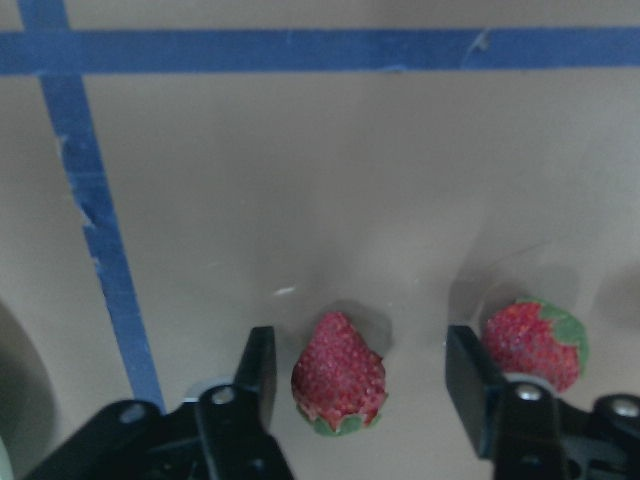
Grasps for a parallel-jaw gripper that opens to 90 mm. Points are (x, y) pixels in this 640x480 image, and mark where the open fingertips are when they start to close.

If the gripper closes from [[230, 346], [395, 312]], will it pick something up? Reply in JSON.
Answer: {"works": false, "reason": "slips"}

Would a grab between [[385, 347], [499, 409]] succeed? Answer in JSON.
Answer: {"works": false, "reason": "finger_hits_object"}

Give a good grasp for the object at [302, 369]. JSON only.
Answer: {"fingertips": [[256, 376], [412, 351]]}

